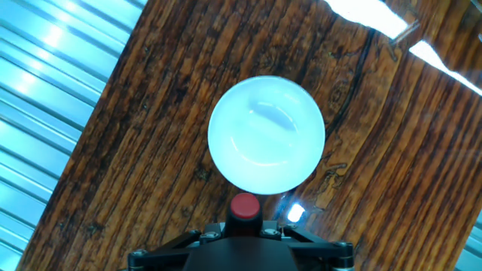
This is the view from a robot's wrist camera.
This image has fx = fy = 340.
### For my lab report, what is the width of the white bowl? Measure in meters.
About 0.155 m across.

